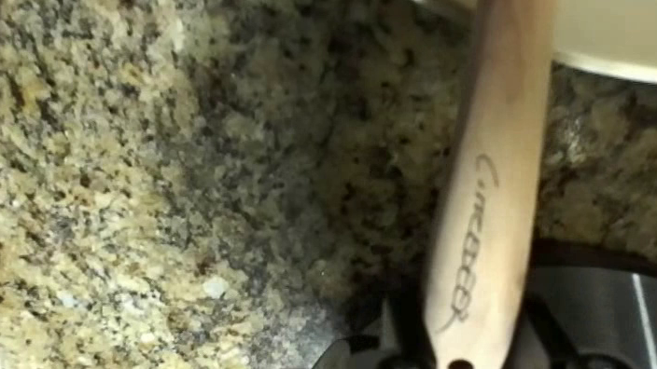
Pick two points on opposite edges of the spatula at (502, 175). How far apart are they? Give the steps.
True size ≈ 1.9 cm
Edge pixels: (452, 168), (538, 181)
Size in the image = √((538 - 452)² + (181 - 168)²) = 87 px
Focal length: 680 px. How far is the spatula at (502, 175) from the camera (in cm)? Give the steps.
Depth = focal length × true size / size in the image = 680 × 1.9 / 87 = 14.9 cm
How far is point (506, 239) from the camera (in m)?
0.148
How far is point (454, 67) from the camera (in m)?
0.284
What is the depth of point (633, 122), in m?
0.289
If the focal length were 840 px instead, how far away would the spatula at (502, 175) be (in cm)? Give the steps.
Depth = focal length × true size / size in the image = 840 × 1.9 / 87 = 18.3 cm
